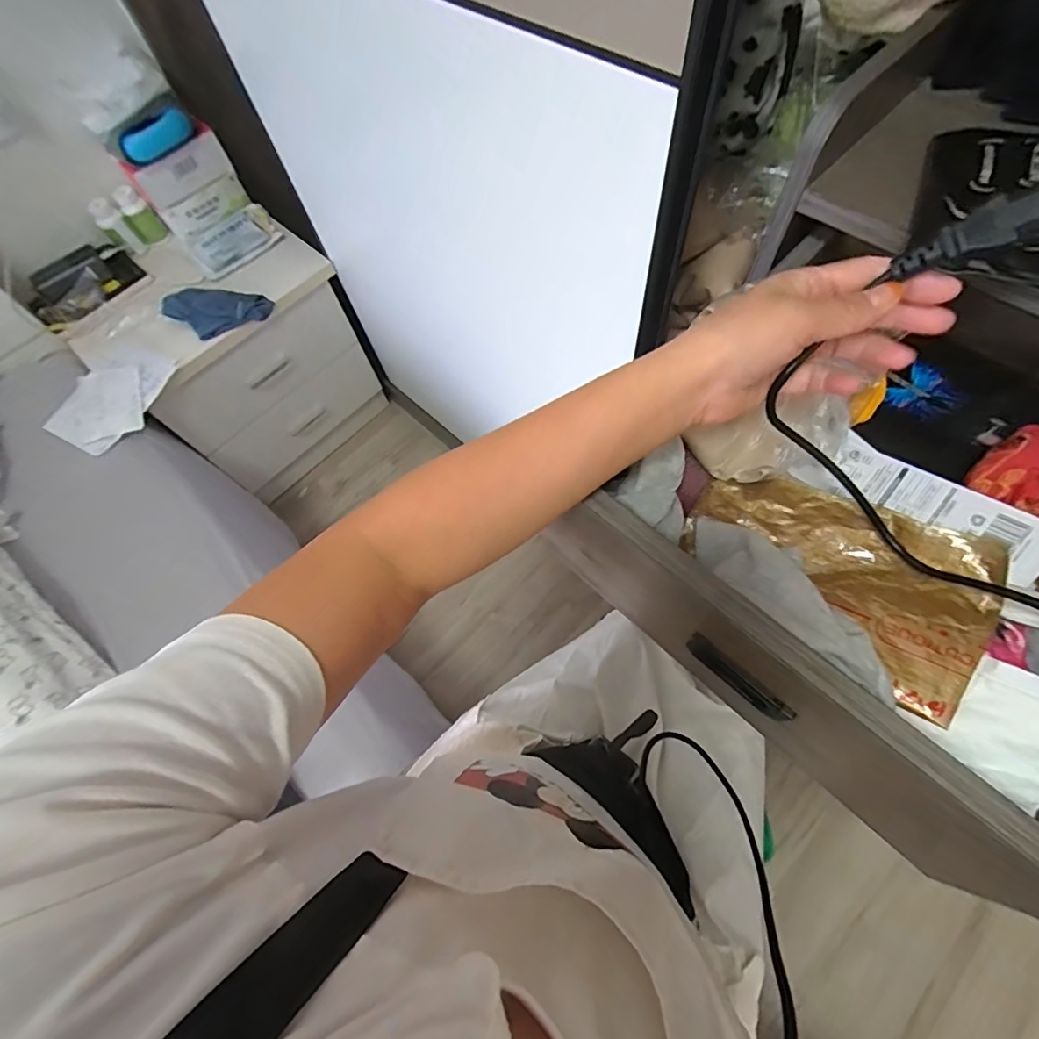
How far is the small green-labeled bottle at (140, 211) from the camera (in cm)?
104.1
